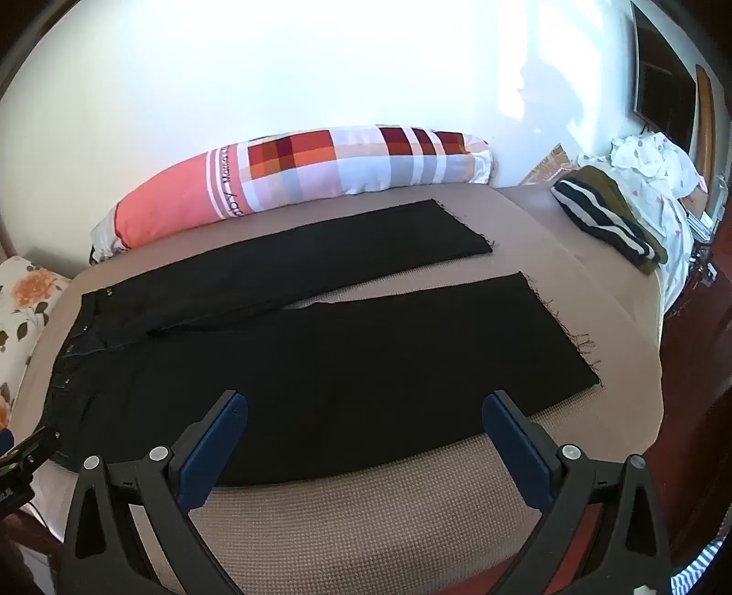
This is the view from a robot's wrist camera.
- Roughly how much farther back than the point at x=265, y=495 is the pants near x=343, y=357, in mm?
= 94
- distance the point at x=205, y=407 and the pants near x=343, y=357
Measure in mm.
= 154
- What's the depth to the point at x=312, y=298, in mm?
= 350
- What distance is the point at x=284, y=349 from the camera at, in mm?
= 289
